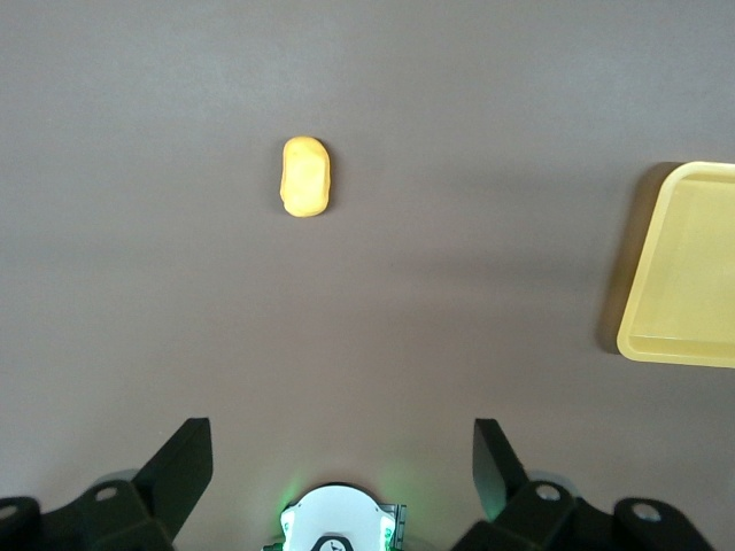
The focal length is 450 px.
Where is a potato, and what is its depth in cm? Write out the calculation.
Location: (306, 177)
Edges: (305, 136), (305, 217)
Apparent size = 217 - 136 = 81 px
Physical size: about 9.2 cm
Depth = focal length * physical size / apparent size = 450 * 9.2 / 81 = 51.1 cm
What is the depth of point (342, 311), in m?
0.59
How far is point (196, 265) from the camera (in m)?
0.58
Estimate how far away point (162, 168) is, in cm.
53.6
